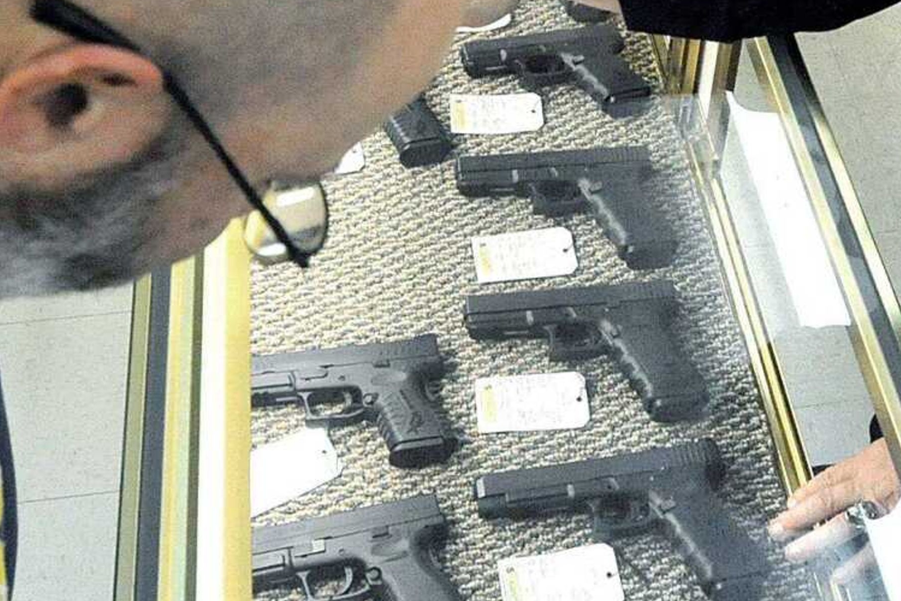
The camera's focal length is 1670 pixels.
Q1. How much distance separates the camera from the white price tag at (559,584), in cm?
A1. 115.5

